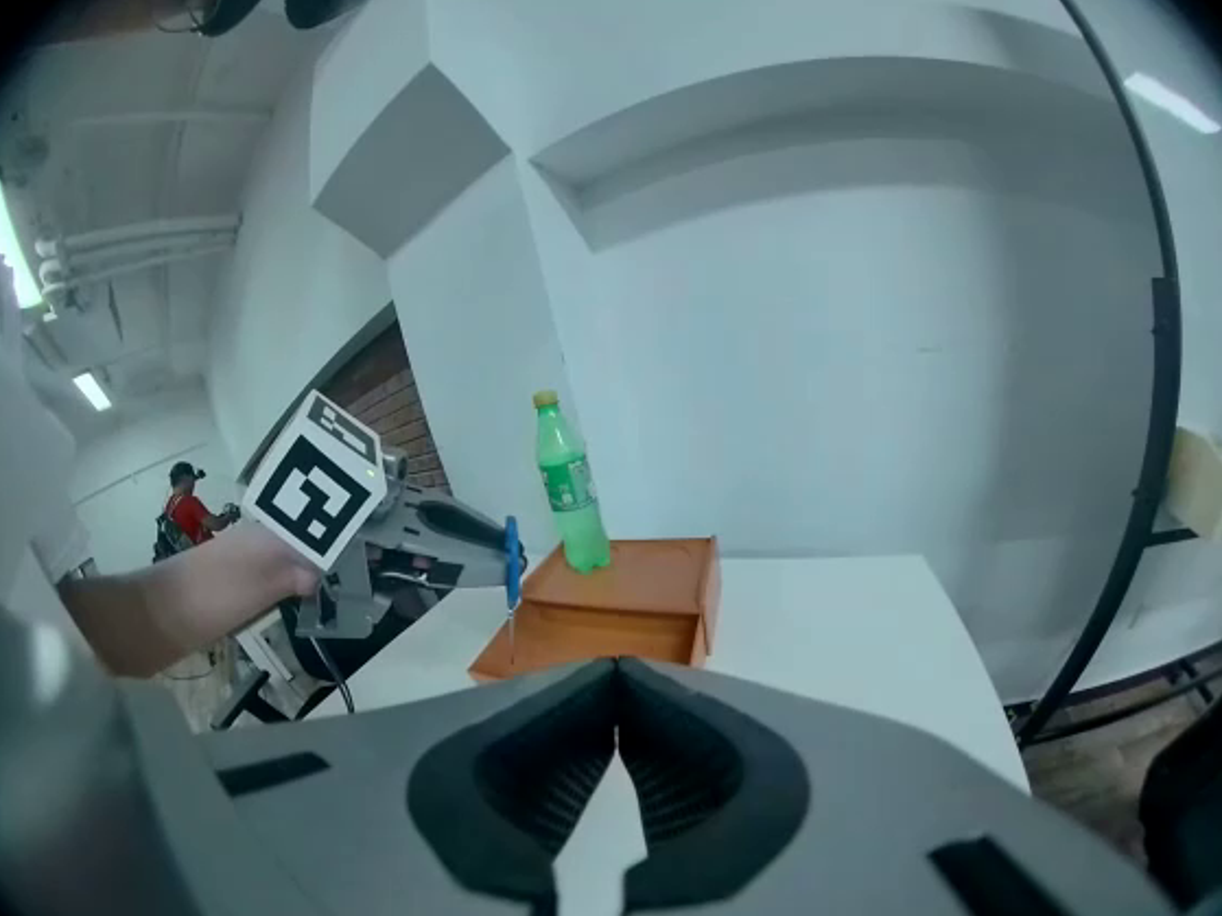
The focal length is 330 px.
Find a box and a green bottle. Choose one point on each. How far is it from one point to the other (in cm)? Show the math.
Box: pixel (650, 604), depth ~ 35.2 cm
Green bottle: pixel (562, 460), depth ~ 38.0 cm
Offset across the image ~ 19.1 cm
Depth offset = 38.0 - 35.2 = 2.8 cm
Straight-line distance = sqrt(offset across the image**2 + depth offset**2) = sqrt(19.1**2 + 2.8**2) = 19.3 cm
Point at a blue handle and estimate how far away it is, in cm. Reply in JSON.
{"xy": [510, 538], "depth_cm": 25.6}
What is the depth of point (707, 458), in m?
0.650
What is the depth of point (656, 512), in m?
0.747
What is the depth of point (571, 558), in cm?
44.2
